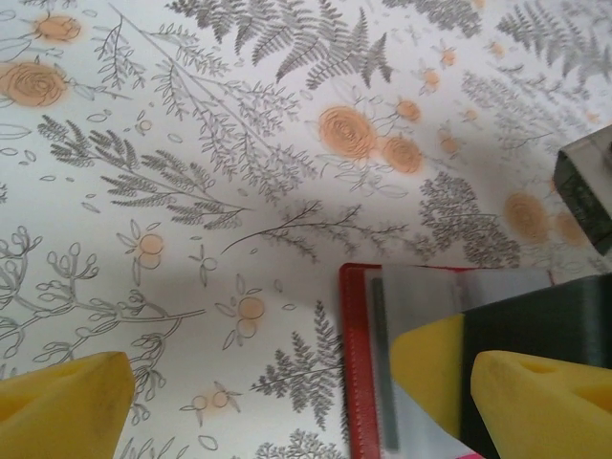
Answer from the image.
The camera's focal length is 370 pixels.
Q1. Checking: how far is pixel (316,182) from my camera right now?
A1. About 22.3 centimeters.

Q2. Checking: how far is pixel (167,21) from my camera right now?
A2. About 22.8 centimeters.

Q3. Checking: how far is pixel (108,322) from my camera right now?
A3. About 16.4 centimeters.

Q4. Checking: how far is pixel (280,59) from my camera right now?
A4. About 24.7 centimeters.

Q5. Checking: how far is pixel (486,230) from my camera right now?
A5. About 25.4 centimeters.

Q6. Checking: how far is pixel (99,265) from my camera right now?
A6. About 17.1 centimeters.

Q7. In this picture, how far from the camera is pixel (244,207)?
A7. It's about 20.3 centimeters away.

